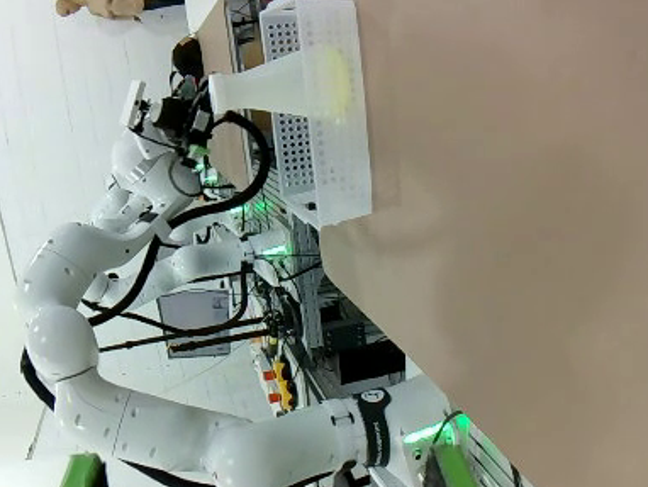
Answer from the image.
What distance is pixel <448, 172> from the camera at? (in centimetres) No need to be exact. 57 centimetres.
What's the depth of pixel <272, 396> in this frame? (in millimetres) 2163 millimetres.
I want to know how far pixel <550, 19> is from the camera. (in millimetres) 379 millimetres.
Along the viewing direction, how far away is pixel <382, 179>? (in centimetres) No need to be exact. 73 centimetres.
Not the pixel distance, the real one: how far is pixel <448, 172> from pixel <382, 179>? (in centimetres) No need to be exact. 17 centimetres.
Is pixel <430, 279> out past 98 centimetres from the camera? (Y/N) N.
